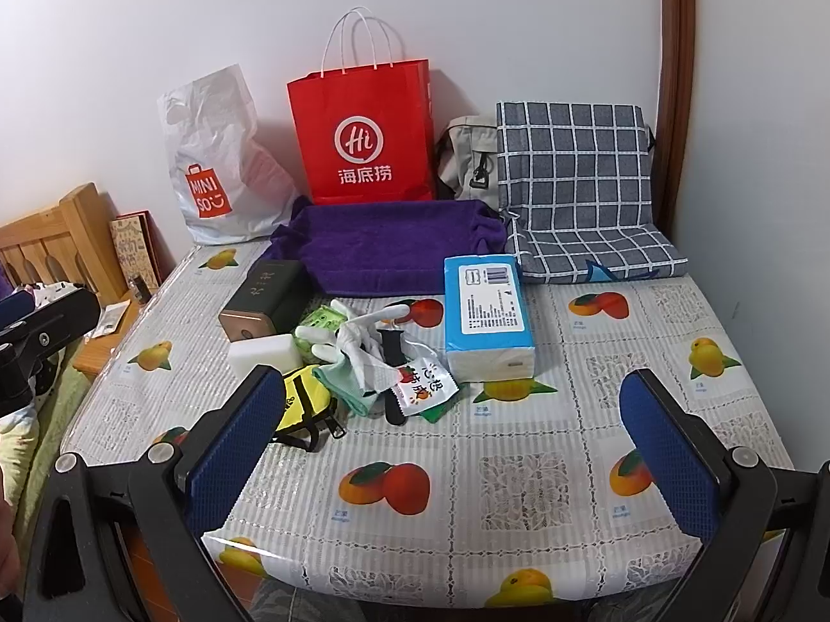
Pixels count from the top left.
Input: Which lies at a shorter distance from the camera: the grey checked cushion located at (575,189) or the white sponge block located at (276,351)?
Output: The white sponge block.
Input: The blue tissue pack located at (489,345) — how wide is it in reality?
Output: 89 mm.
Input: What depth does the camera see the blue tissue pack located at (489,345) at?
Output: 382 mm.
